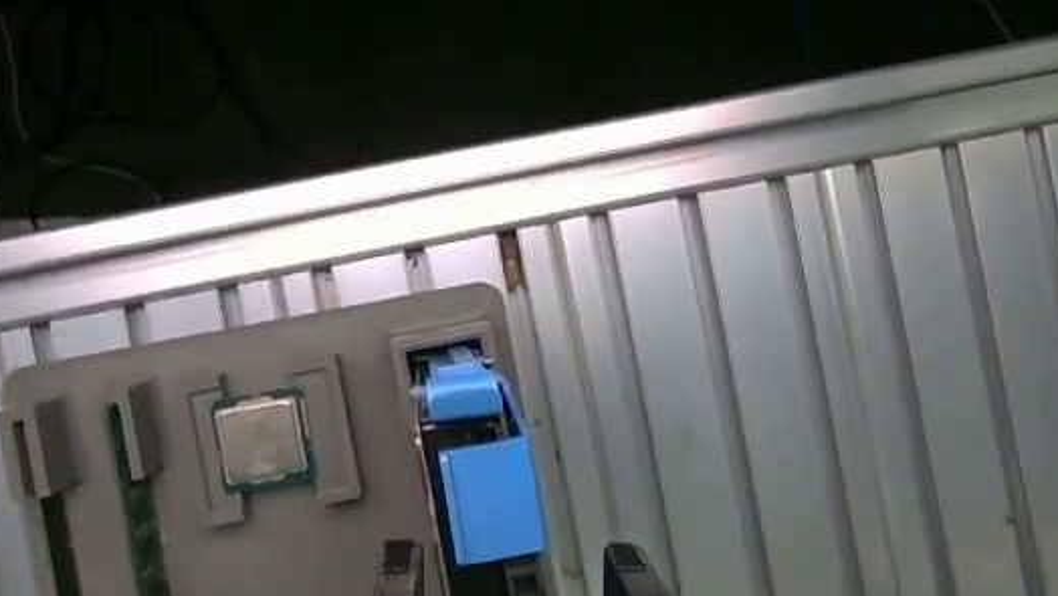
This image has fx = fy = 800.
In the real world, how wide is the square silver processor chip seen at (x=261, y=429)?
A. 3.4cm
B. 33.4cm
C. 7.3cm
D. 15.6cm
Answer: A
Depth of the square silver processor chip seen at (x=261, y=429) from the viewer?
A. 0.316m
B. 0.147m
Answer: A
